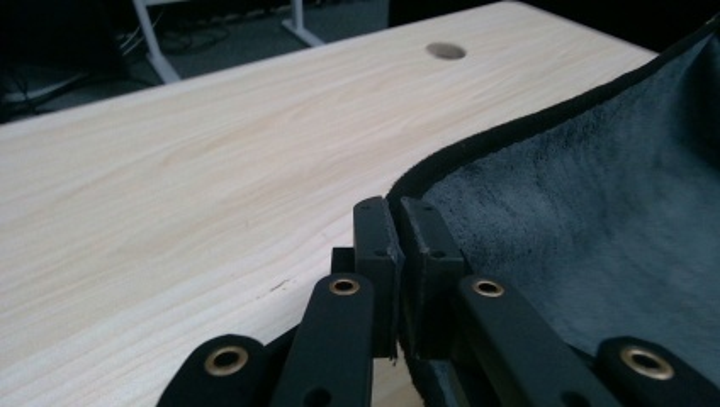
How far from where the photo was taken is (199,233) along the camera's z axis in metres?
0.236

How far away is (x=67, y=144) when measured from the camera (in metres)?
0.288

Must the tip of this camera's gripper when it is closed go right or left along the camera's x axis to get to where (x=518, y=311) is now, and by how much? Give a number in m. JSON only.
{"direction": "right", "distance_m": 0.017}

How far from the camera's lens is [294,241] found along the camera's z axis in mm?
236

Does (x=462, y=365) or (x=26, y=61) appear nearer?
(x=462, y=365)

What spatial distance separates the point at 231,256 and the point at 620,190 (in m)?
0.265

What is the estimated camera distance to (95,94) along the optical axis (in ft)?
5.191

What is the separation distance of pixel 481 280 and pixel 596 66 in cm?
49.5

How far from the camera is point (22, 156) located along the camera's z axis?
0.275 metres

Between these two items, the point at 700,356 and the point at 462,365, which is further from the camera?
the point at 700,356

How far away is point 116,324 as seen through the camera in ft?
0.626

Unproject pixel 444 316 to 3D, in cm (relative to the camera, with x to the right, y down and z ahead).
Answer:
(1.8, 2.4, 7.8)

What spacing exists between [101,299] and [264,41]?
6.804 feet

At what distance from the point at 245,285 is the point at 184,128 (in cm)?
17.1

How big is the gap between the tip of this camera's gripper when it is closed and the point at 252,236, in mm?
147

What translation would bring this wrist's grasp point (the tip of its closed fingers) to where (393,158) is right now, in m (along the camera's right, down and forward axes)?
(0.018, -0.043, 0.188)

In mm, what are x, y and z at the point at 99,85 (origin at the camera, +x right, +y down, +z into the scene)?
(-1162, -527, 1635)

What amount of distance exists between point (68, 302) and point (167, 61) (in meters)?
1.840

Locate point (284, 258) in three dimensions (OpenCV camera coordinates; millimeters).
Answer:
(-45, 34, 226)

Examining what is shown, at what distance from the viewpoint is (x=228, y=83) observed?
36.7 centimetres

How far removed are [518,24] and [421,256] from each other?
1.874ft

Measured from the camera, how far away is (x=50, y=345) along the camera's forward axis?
0.182 meters

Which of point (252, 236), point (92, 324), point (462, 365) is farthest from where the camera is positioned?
point (252, 236)

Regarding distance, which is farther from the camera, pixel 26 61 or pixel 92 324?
pixel 26 61

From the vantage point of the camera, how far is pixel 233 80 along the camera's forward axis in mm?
371

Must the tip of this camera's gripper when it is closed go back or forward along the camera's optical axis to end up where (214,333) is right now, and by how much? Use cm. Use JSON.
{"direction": "forward", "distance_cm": 7.8}

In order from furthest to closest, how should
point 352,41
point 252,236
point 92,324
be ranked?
point 352,41 → point 252,236 → point 92,324
